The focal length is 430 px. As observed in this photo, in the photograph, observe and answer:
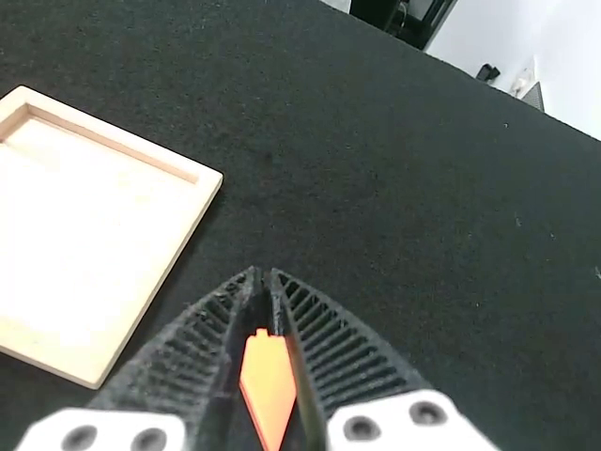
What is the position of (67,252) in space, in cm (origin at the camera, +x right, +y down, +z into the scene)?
(-10.0, 1.5, 18.8)

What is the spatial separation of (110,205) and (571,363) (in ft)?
0.84

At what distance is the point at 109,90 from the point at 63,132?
4.1cm

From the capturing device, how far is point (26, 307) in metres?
0.17

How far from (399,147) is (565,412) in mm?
179

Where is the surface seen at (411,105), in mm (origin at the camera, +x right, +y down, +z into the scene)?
(89, -87, 328)

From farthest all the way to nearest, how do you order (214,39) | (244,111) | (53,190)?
(214,39)
(244,111)
(53,190)

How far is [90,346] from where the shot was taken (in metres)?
0.17

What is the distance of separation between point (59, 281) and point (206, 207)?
74mm

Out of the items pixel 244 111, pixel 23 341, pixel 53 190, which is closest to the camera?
pixel 23 341

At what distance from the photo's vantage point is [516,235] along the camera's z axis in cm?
27.7

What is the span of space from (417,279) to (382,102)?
0.15 meters

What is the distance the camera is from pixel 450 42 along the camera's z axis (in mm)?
1161

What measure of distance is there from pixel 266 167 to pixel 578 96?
2.817 ft

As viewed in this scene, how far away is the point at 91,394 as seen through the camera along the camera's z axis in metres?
0.16

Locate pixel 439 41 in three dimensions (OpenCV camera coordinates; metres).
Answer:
(0.396, -0.487, 1.180)

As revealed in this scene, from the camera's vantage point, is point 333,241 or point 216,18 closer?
point 333,241

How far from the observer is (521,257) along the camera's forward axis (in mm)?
267

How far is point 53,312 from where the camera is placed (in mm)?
172

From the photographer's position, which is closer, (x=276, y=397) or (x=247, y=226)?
(x=276, y=397)

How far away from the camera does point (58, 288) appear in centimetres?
17.8

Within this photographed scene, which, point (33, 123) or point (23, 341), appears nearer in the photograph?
point (23, 341)

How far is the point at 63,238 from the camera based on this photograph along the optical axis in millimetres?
191
